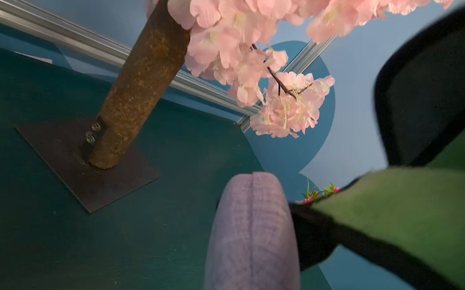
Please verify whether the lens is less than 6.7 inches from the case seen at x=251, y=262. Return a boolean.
True
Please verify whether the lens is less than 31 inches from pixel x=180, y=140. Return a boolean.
True
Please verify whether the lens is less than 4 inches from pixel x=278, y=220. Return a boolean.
True
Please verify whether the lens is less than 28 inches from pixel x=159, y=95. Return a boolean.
True
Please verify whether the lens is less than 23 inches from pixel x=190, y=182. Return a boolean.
True
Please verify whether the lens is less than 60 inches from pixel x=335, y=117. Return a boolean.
True
